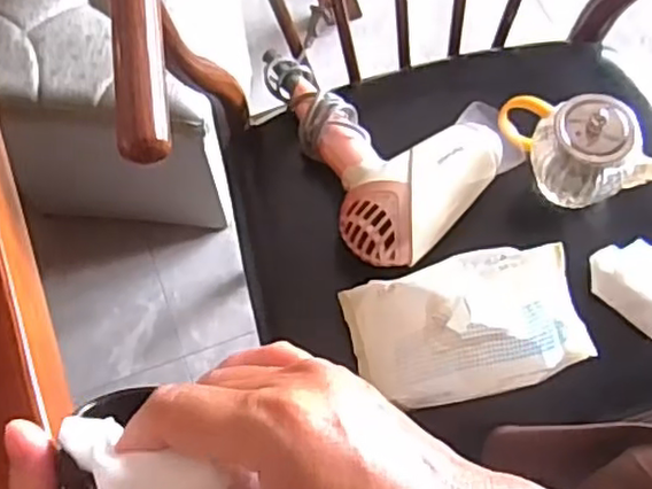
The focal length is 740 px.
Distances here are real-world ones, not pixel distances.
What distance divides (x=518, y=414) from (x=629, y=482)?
0.974 feet

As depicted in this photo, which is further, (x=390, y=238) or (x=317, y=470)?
(x=390, y=238)

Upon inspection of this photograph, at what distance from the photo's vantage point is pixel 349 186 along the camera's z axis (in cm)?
63.8

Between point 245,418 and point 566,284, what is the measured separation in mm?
450

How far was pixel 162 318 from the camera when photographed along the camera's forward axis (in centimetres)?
110.6

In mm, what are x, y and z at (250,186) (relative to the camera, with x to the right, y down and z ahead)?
(-72, -55, 707)

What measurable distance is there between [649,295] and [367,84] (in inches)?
13.60

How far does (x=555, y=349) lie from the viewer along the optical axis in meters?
0.581

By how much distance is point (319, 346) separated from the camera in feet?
2.102

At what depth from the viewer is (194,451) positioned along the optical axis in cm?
23.8

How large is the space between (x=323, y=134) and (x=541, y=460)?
325 millimetres

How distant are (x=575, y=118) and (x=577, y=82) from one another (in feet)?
0.516

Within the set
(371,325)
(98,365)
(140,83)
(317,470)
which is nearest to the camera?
(317,470)

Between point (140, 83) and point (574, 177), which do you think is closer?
point (140, 83)

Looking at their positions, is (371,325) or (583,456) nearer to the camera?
(583,456)

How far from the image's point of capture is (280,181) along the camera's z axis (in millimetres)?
712

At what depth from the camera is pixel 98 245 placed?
1173mm

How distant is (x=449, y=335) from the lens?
56.5cm

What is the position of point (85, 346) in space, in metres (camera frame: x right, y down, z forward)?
(-0.350, 0.148, 1.084)

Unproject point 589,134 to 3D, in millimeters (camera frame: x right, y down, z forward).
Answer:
(217, -90, 604)

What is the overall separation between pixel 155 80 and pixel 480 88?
0.386 metres

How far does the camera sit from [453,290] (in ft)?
1.904

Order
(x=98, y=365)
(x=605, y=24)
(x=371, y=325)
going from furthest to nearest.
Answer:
(x=98, y=365) > (x=605, y=24) > (x=371, y=325)
